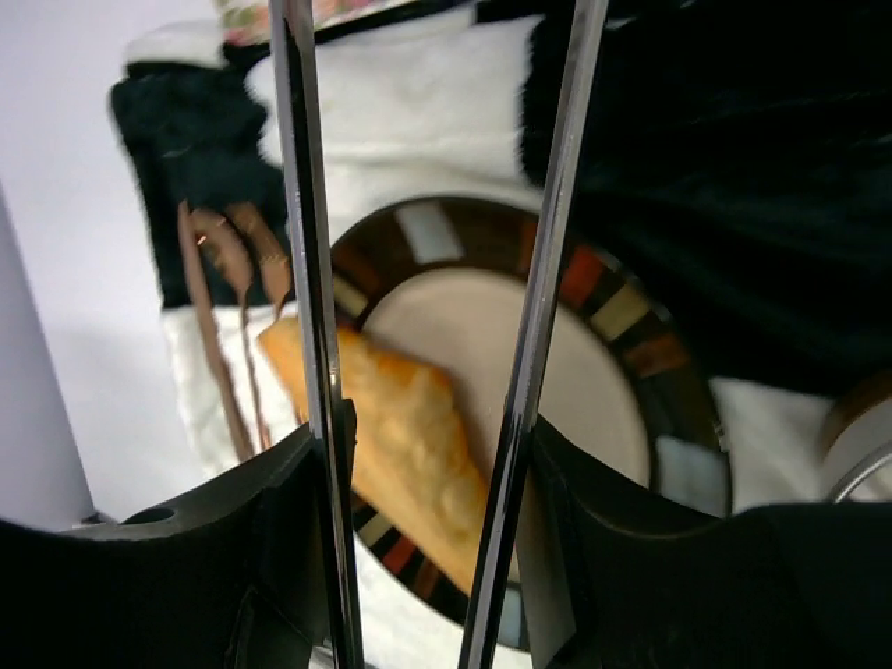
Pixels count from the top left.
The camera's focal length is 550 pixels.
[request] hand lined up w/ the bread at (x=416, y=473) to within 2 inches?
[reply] no
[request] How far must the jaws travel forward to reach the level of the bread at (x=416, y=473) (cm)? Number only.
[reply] 2.3
